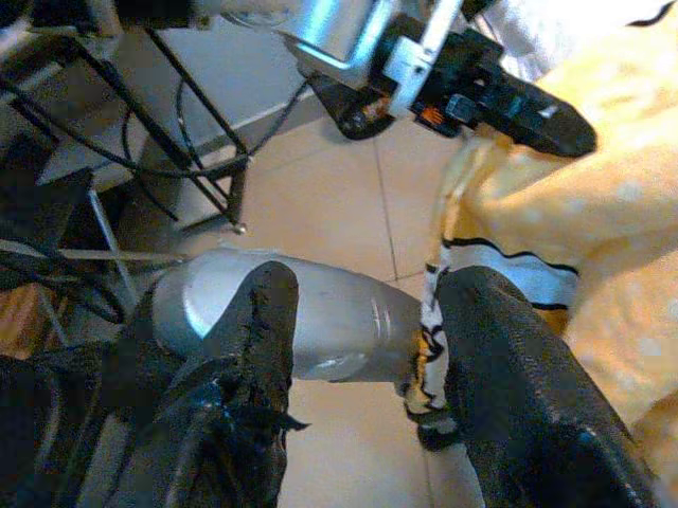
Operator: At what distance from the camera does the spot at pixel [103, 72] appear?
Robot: Approximately 109.0 cm
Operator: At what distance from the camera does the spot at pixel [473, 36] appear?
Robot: Approximately 22.1 cm
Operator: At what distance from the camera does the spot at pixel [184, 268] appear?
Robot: Approximately 30.1 cm
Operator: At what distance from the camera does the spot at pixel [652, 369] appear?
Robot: Approximately 19.9 cm
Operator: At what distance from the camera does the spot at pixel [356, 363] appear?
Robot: Approximately 32.1 cm
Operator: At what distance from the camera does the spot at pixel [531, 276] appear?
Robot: Approximately 30.0 cm
